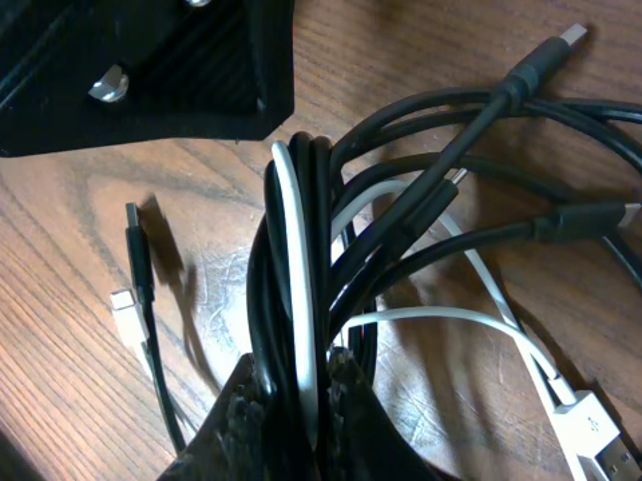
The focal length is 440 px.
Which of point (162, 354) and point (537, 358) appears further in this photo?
point (162, 354)

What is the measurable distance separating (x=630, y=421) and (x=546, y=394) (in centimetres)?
2.2

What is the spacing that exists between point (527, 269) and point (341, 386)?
0.092 m

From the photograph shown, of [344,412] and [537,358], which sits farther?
[537,358]

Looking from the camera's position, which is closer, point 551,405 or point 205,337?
point 551,405

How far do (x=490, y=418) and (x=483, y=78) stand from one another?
0.365ft

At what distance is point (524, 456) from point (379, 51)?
14.4 centimetres

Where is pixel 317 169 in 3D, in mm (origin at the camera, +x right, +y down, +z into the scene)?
(-1, -16, 95)

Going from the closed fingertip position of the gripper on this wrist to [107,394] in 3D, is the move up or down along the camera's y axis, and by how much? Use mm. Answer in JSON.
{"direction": "down", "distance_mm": 43}

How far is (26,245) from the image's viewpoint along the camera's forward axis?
0.742 feet

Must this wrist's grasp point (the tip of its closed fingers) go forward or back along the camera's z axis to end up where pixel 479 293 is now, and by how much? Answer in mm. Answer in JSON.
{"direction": "forward", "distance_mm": 52}

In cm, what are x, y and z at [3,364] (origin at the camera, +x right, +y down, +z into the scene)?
(-18.6, 7.3, 23.8)

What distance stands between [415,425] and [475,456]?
2.1 centimetres

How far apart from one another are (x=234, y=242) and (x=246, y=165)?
1.26 inches

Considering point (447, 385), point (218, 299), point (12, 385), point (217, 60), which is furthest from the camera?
point (12, 385)

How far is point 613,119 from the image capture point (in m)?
0.131

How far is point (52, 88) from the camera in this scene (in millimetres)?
61

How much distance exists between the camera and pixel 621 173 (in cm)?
13.3

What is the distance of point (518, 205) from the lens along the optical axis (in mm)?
142

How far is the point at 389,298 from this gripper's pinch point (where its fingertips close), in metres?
0.071

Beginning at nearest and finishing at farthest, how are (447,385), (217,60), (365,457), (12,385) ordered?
(365,457), (217,60), (447,385), (12,385)

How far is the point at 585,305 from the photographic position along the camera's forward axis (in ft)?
0.449

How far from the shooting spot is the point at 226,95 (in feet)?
0.319

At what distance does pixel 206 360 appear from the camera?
185 mm

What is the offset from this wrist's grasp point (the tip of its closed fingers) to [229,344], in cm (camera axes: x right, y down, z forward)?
(-3.1, 0.9, 8.6)

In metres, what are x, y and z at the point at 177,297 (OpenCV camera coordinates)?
(-0.065, 0.025, 0.190)

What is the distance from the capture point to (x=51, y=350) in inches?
8.76
